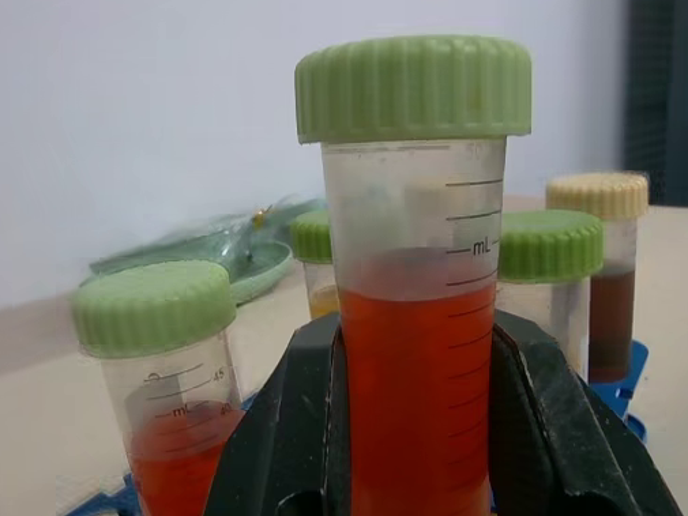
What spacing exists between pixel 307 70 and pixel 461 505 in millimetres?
69

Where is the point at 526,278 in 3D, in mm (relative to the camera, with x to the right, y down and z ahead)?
(44, 5, 128)

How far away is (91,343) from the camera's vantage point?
0.391 feet

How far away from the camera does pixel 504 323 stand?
0.086m

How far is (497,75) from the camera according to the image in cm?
6.6

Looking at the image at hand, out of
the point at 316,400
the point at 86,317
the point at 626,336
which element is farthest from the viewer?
the point at 626,336

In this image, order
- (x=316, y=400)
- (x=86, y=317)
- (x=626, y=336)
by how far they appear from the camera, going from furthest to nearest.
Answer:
1. (x=626, y=336)
2. (x=86, y=317)
3. (x=316, y=400)

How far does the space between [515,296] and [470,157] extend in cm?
7.0

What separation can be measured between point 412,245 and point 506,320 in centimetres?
2.5

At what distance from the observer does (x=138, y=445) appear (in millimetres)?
129

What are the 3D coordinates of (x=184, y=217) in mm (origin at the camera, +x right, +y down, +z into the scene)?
(-183, -46, 625)

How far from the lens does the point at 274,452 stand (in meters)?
0.062

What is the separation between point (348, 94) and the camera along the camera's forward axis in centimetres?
6.8

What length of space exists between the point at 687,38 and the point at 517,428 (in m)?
1.227

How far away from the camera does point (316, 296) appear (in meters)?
0.177

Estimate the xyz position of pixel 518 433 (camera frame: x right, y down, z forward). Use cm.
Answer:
(2.3, 2.3, 6.8)

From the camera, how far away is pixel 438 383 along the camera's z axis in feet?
0.249

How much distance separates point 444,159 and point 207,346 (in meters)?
0.073

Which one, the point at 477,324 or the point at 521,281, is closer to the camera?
the point at 477,324

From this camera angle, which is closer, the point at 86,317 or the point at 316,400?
the point at 316,400

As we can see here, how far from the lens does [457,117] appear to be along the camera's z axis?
0.065m

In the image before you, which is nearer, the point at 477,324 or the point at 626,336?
the point at 477,324

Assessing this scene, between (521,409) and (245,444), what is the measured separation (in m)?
0.035
